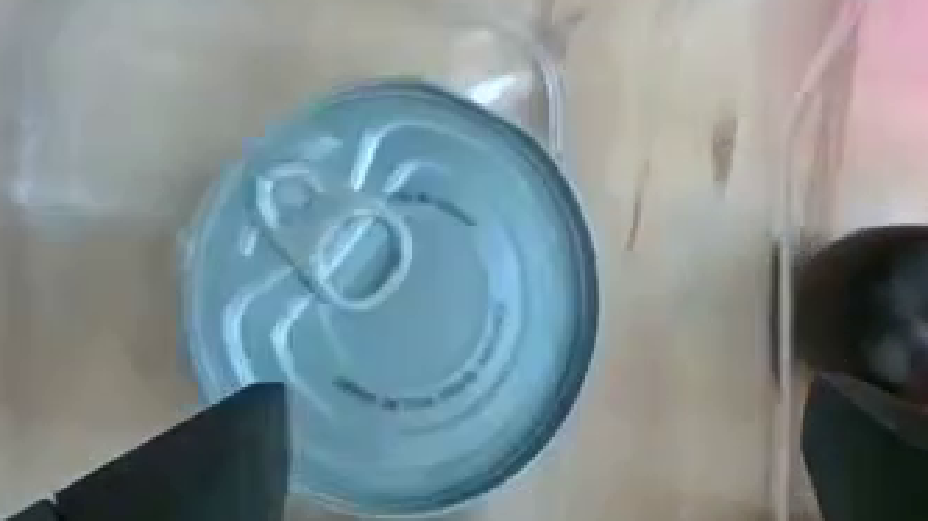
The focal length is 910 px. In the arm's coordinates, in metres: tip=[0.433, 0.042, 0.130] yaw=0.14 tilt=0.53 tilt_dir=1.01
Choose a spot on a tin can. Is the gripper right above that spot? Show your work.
Tin can: at (391, 271)
Spot straight below the gripper: (408, 384)
Error right in the image ≈ -0.003 m
Error up in the image ≈ 0.022 m
Image right, in the arm's axes = (cos(yaw), sin(yaw)) = (cos(0.14), sin(0.14)) = (0.990, 0.140)
Image up, in the arm's axes = (-sin(yaw), cos(yaw)) = (-0.140, 0.990)
Move = error right · image right + error up · image up = -0.003 · (0.990, 0.140) + 0.022 · (-0.140, 0.990) = (-0.006, 0.021) m
Target = tip + move = (0.433, 0.042) + (-0.006, 0.021) = (0.427, 0.063) m
Length of the move = √((-0.006)² + 0.021²) = 0.022 m
Lined up (within 0.02 m)? 0.022 ≥ 0.02, so no
